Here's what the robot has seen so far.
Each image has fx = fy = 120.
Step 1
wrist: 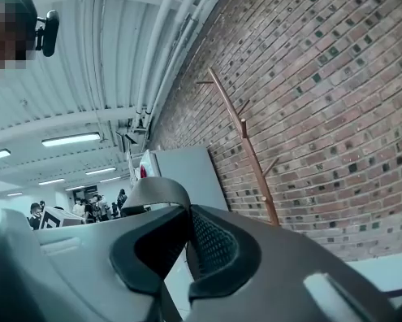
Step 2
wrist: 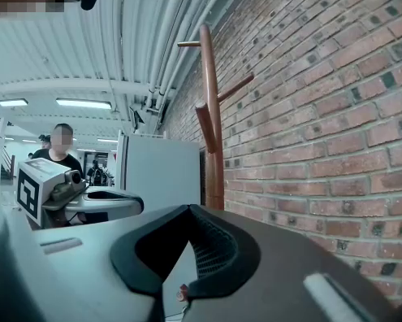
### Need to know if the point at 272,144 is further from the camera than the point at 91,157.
No

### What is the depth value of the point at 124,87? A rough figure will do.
Around 1737 mm

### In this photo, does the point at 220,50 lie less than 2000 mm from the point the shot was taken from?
Yes

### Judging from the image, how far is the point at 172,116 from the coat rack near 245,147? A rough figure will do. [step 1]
Around 1490 mm

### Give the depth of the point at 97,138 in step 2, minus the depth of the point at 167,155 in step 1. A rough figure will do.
2292 mm

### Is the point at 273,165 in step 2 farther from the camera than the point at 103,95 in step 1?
No

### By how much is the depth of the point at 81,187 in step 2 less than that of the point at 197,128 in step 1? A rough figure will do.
1123 mm

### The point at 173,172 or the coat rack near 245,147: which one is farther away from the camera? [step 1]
The point at 173,172

